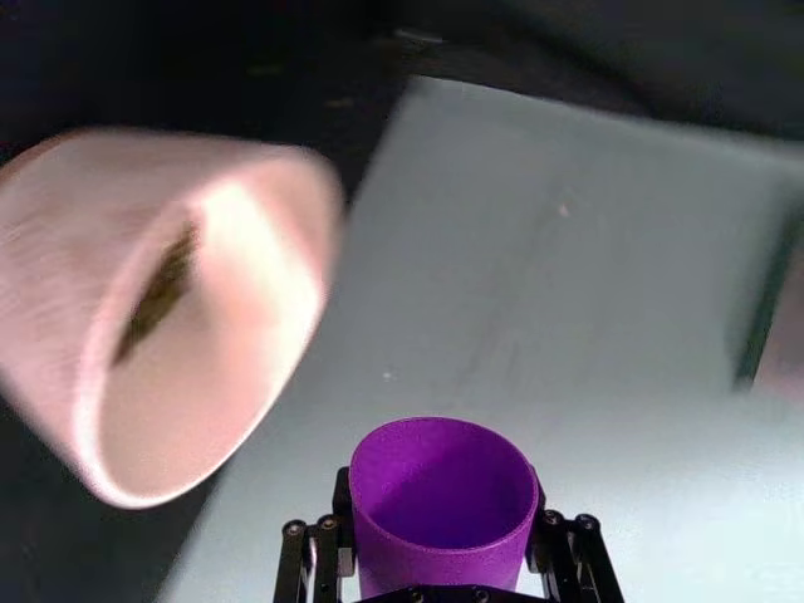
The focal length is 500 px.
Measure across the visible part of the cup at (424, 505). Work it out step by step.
Physical span ≈ 5.2 cm
Edge pixels: (351, 509), (543, 499)
Span in pixels = sqrt((543 - 351)^2 + (509 - 499)^2) = 192 px
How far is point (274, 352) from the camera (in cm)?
24.0
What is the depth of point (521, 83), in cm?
68.4
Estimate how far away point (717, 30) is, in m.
0.626
